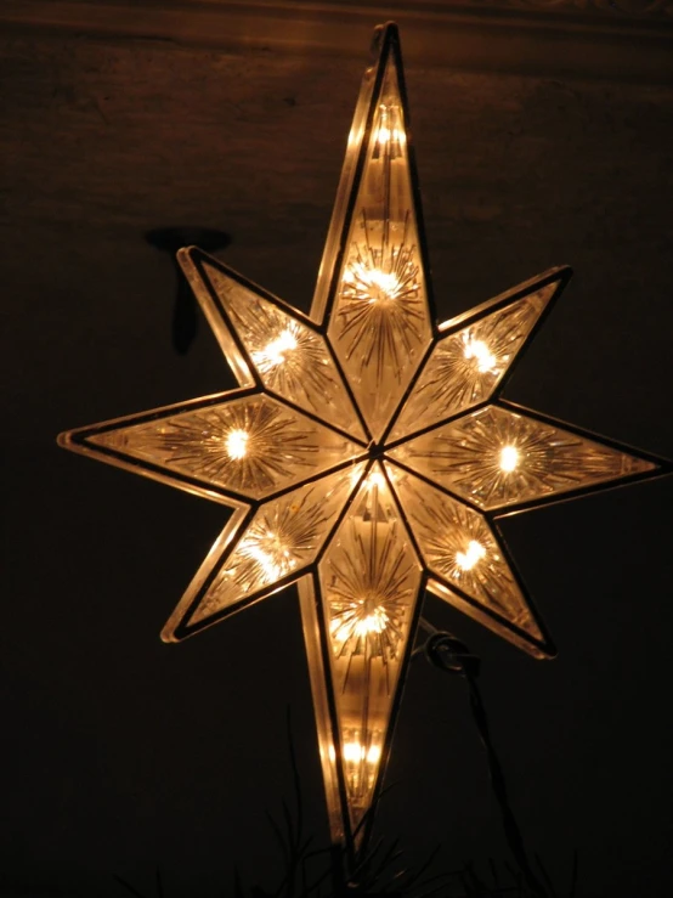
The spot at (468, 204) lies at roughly 70.9 cm from the camera.
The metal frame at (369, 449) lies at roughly 54.1 cm from the camera.
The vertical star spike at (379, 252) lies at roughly 53.0 cm from the camera.
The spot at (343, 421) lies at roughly 54.4 cm from the camera.
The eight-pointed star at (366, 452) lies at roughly 54.3 cm from the camera.
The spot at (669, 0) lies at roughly 63.0 cm from the camera.
